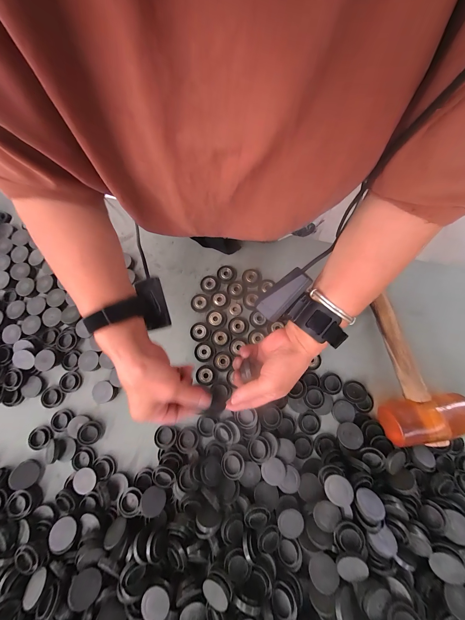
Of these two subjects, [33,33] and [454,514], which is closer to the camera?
[33,33]

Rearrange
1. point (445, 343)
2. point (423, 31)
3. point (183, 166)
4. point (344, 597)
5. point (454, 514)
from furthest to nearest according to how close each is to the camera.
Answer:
point (445, 343)
point (454, 514)
point (344, 597)
point (183, 166)
point (423, 31)

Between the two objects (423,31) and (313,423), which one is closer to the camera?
(423,31)

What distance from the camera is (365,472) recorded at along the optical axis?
0.983ft

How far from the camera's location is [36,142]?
15.4 centimetres

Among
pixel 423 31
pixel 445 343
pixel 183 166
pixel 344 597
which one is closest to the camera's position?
pixel 423 31

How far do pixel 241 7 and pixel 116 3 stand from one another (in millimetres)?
63

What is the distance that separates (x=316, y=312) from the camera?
0.249m

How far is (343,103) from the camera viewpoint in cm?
13.7

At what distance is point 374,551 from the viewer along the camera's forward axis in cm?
26.5

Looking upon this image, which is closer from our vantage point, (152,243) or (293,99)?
(293,99)

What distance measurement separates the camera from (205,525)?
0.946ft

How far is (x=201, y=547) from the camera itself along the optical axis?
292 mm

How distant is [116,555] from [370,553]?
1.010ft

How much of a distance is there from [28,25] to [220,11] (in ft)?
0.314

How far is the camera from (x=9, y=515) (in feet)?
1.017

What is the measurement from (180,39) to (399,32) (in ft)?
0.374

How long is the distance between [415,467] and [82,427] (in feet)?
1.580

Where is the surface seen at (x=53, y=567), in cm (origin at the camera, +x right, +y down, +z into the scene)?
(-22.5, 32.5, 28.7)

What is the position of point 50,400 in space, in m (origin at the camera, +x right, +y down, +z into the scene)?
(-0.288, 0.144, 0.361)

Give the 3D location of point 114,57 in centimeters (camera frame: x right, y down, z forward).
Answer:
(-6.6, -14.0, 12.6)

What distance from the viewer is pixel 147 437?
34.9cm

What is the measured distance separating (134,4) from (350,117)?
0.426 ft
